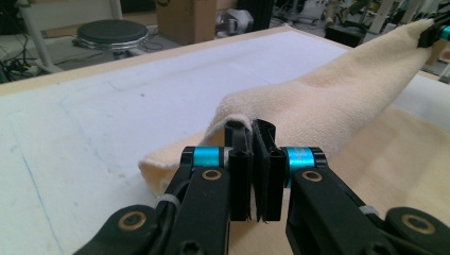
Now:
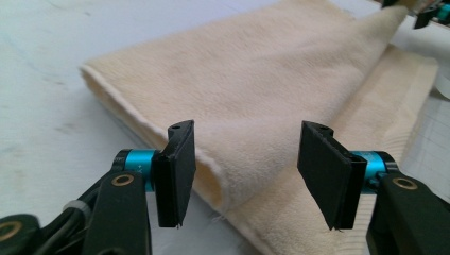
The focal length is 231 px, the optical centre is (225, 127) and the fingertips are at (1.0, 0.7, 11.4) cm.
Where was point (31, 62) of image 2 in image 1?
[97, 151]
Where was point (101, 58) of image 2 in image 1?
[155, 151]
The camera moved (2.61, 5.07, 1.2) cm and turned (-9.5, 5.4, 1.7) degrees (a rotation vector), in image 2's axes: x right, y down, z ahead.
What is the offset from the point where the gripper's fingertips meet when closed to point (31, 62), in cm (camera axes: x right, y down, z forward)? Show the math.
Match in image 1: (97, 151)
Lens distortion: small
Without the rotation = (97, 151) rotated by (9.5, -5.4, -1.7) degrees = (68, 117)
Disparity in y = 117 - 62 = 55 px
Pixels from centre = 117 - 127 = -10 px
Depth = (focal length · move down - pixels from centre · move ahead) / disparity = (231 · 5.07 - (-10) · 1.2) / 55 = (1171.17 - (-12)) / 55 = 1183.17 / 55 = 21.5 cm
Right of the camera ≈ -18.2 cm
Down from the camera ≈ -6.2 cm
From the fingertips = (right, down, depth) - fingertips = (-18.2, -6.2, 21.5) - (1.0, 0.7, 11.4) = (-19.2, -6.9, 10.1) cm
Between the fingers? no
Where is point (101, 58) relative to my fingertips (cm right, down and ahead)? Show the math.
Match in image 1: (155, 151)
Lens distortion: small
Without the rotation = (155, 151) rotated by (9.5, -5.4, -1.7) degrees = (131, 115)
Disparity in y = 115 - 58 = 57 px
Pixels from centre = 115 - 127 = -12 px
Depth = (focal length · move down - pixels from centre · move ahead) / disparity = (231 · 5.07 - (-12) · 1.2) / 57 = (1171.17 - (-14.4)) / 57 = 1185.57 / 57 = 20.8 cm
Right of the camera = (x - centre x) · depth / focal length = (101 - 225) · 20.8 / 231 = -11.2 cm
Down from the camera = (y - centre y) · depth / focal length = (58 - 127) · 20.8 / 231 = -6.2 cm
From the fingertips = (right, down, depth) - fingertips = (-11.2, -6.2, 20.8) - (1.0, 0.7, 11.4) = (-12.2, -6.9, 9.4) cm
Between the fingers? no
